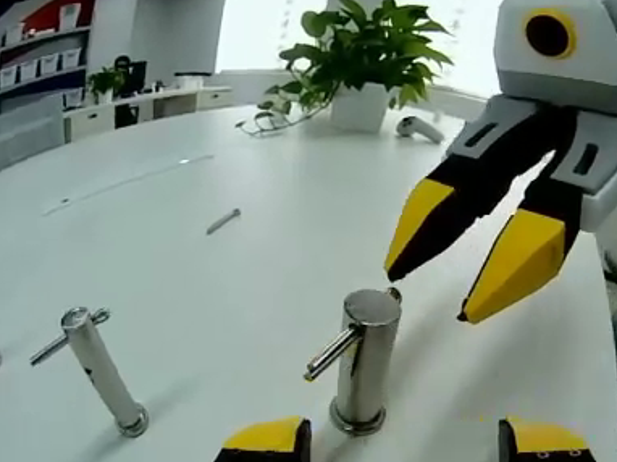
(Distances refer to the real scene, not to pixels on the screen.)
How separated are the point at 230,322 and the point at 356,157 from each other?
0.44m

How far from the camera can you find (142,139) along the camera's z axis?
71.4 centimetres

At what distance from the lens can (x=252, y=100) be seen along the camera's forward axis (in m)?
3.43

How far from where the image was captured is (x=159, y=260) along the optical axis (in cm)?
25.7

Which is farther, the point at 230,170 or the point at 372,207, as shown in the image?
the point at 230,170

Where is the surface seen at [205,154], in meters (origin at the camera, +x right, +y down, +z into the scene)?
(-0.180, -0.132, 0.561)

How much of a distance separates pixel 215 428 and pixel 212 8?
459.4 centimetres

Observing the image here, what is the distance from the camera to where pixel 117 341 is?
0.577ft

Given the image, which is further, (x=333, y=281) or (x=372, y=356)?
(x=333, y=281)

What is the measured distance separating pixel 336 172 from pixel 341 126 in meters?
0.38

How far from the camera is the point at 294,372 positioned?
16.3cm

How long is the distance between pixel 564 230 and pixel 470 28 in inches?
98.47

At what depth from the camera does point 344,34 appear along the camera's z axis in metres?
0.71

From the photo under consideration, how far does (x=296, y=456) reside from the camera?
8.1cm

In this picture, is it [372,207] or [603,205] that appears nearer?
[603,205]

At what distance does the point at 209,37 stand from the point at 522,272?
4.49m

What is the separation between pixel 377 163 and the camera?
544 millimetres

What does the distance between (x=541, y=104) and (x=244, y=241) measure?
240 millimetres

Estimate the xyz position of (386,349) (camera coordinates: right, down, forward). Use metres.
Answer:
(0.027, 0.042, 0.113)

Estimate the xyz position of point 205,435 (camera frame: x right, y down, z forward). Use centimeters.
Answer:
(-5.1, 8.6, 12.8)

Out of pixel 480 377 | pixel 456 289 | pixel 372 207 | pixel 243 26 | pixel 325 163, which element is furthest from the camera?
pixel 243 26

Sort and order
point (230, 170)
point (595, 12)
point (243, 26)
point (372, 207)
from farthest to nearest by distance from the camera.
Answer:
point (243, 26) > point (230, 170) > point (372, 207) > point (595, 12)

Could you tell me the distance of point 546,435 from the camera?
6.9 cm
